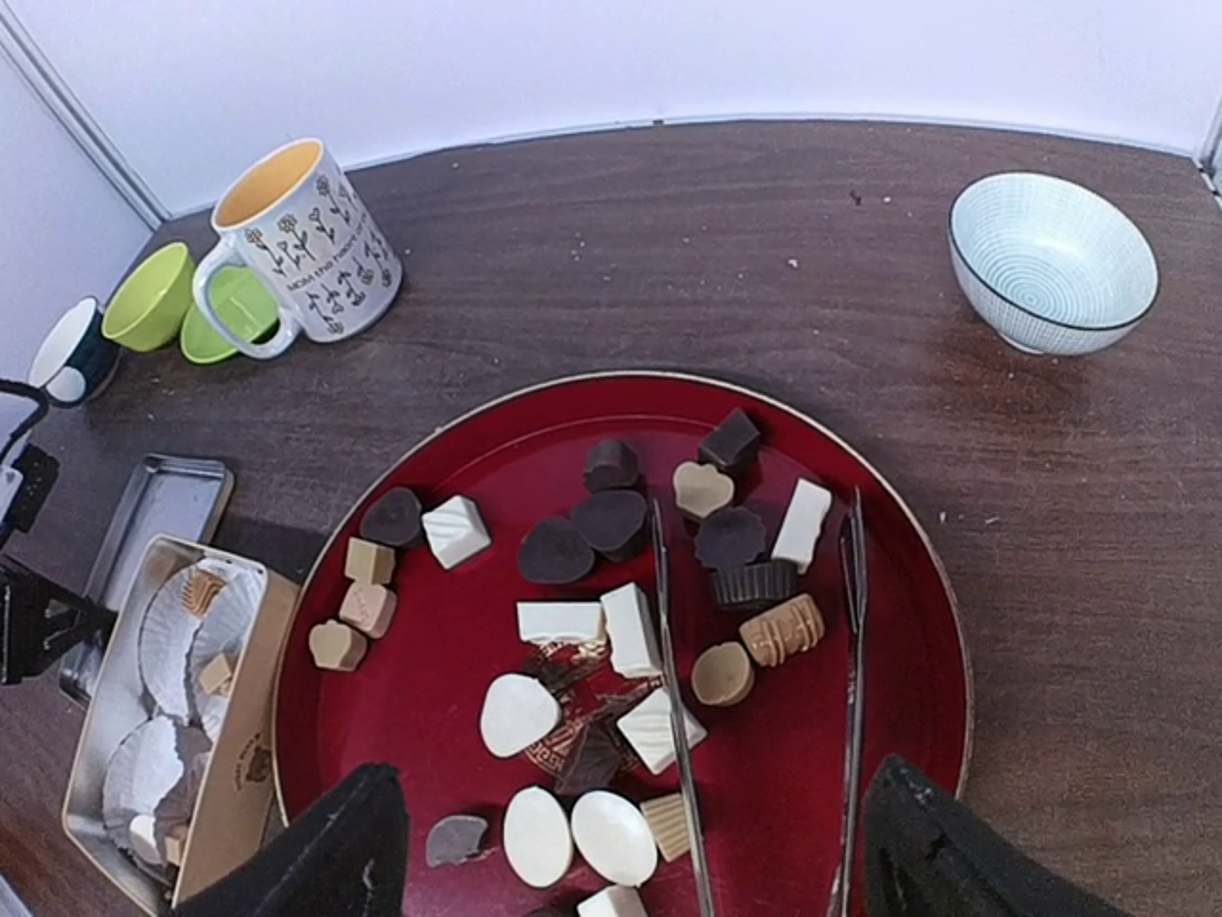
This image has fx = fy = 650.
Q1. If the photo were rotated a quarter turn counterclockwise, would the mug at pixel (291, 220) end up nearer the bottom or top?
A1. Bottom

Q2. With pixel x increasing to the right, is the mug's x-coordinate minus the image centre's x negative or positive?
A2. Negative

